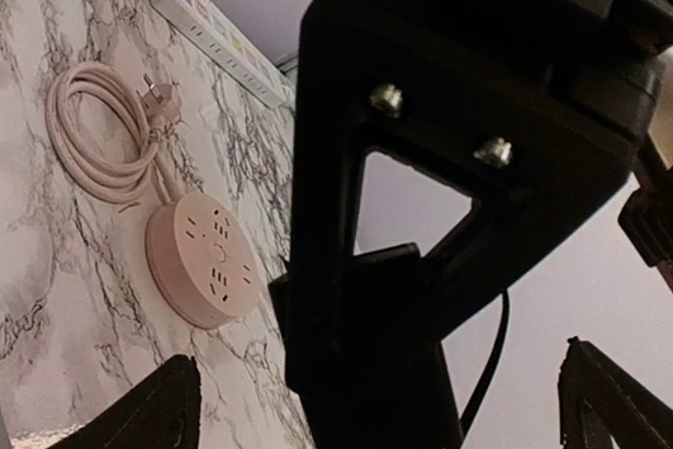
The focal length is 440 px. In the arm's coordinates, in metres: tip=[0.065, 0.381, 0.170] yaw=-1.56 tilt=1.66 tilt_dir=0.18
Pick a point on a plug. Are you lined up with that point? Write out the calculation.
Plug: at (160, 100)
Where the gripper would land if lowered straight down: (375, 382)
Gap right in the image ≈ -0.115 m
Gap up in the image ≈ 0.247 m
Image right, in the arm's axes = (cos(yaw), sin(yaw)) = (cos(-1.56), sin(-1.56)) = (0.011, -1.000)
Image up, in the arm's axes = (-sin(yaw), cos(yaw)) = (1.000, 0.011)
Move = gap right × image right + gap up × image up = -0.115 × (0.011, -1.000) + 0.247 × (1.000, 0.011) = (0.246, 0.118) m
New position = tip + move = (0.065, 0.381) + (0.246, 0.118) = (0.311, 0.499) m
Distance to move = √(0.246² + 0.118²) = 0.273 m
Lined up (within 0.02 m)? 0.273 ≥ 0.02, so no
